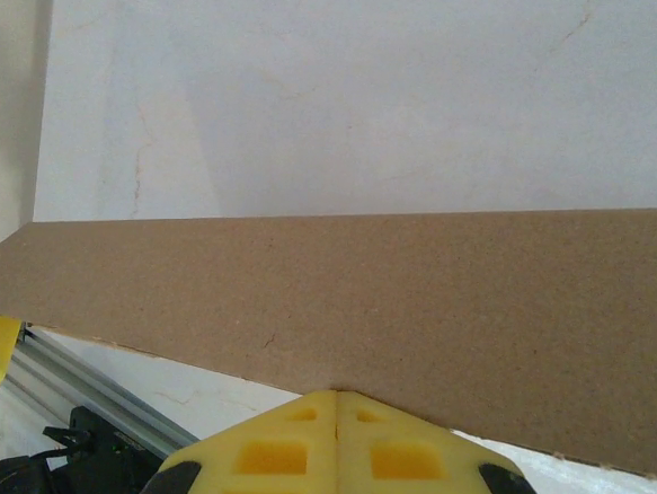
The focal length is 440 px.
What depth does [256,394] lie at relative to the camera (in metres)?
0.350

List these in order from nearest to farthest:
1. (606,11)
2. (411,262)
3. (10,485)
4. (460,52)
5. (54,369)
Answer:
1. (411,262)
2. (606,11)
3. (460,52)
4. (10,485)
5. (54,369)

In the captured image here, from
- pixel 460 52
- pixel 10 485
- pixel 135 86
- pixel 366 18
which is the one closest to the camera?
pixel 460 52

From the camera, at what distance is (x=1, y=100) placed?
558mm

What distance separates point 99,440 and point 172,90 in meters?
0.354

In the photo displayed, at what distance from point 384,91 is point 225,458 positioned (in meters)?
0.265

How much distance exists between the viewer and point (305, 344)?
0.105 metres

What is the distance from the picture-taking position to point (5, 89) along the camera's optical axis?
558 mm

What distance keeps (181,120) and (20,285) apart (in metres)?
0.243

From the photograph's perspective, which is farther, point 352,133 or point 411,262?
point 352,133

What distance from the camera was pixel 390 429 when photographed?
73 millimetres

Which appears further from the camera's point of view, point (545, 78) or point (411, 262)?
point (545, 78)

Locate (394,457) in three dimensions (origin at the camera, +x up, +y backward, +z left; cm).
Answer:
(-3.4, -7.1, -1.1)

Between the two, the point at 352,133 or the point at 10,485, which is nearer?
the point at 352,133

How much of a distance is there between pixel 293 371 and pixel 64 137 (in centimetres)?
51.5

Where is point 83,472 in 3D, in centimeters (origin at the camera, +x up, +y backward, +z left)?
(-20.3, -39.3, 22.0)

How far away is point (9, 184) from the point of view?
1.913 feet

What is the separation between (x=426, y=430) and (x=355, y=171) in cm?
24.2

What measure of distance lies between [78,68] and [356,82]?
0.355m

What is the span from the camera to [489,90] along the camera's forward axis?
253 millimetres

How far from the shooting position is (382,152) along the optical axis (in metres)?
0.290

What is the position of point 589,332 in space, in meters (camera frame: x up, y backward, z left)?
(-0.016, -0.080, -0.048)

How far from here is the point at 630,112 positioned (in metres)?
0.217
